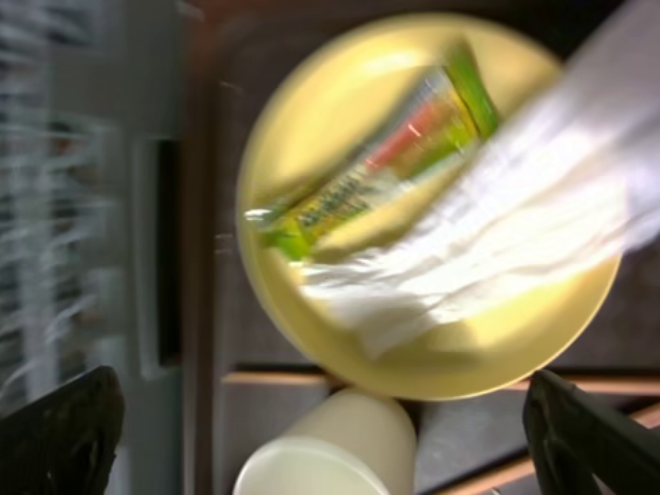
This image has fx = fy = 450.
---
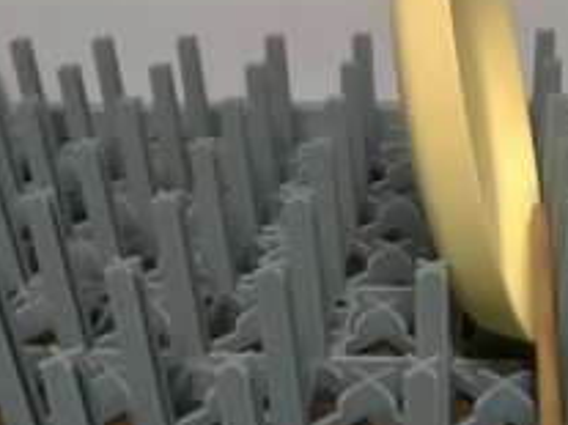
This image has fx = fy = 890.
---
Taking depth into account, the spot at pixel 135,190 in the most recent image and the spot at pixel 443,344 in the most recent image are 283 mm apart.
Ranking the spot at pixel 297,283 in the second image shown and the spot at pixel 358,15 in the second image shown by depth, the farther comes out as the spot at pixel 358,15 in the second image shown.
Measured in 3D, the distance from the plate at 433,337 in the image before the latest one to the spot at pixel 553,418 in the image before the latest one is 172 mm.
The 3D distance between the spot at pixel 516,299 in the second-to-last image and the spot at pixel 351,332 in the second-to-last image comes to 93 mm.
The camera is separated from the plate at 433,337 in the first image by 249 mm.
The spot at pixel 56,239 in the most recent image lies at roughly 398 mm from the camera.
